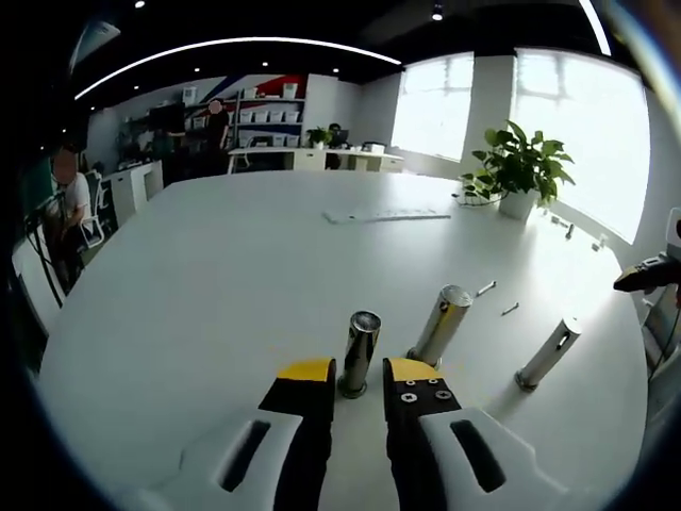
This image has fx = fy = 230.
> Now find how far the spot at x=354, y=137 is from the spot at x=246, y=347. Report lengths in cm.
568.2
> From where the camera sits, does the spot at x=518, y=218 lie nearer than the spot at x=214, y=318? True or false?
false
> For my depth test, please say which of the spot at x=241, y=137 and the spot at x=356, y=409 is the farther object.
spot at x=241, y=137
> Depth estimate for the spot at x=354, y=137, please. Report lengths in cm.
493.8
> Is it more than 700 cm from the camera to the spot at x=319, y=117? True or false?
false
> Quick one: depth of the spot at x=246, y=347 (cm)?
13.9
